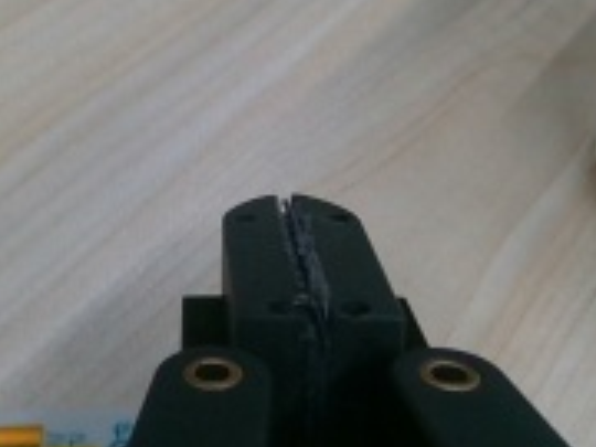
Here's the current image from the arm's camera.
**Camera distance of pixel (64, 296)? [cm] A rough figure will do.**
13

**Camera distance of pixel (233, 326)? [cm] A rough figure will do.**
8

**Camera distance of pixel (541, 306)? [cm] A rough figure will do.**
15

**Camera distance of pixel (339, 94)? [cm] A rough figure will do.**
16

